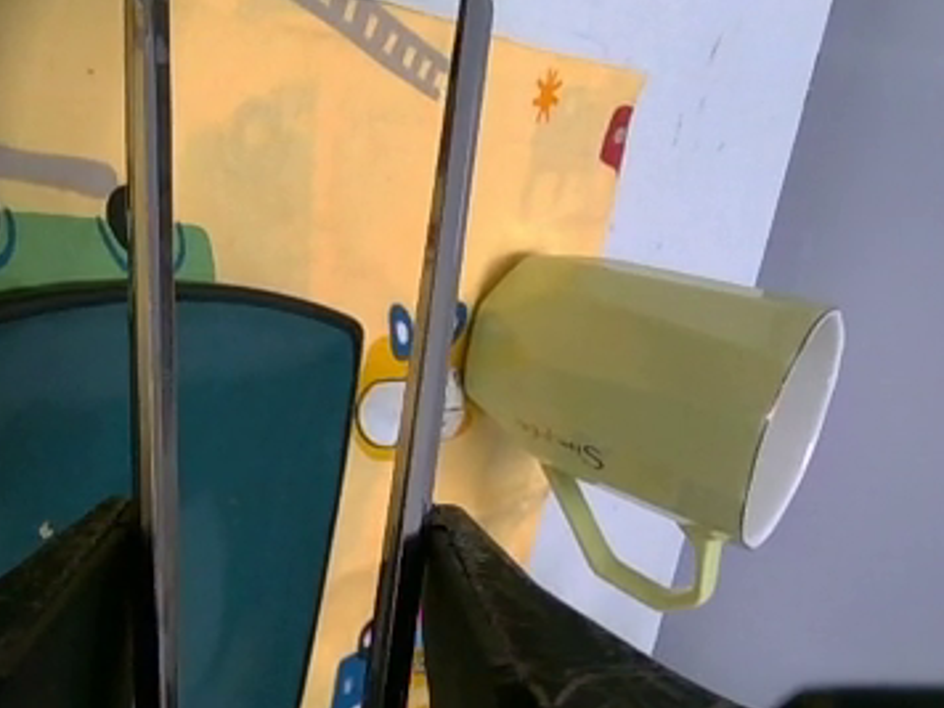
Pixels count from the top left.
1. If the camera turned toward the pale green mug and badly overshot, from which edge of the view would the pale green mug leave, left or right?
Left.
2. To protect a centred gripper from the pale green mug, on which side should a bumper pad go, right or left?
Right.
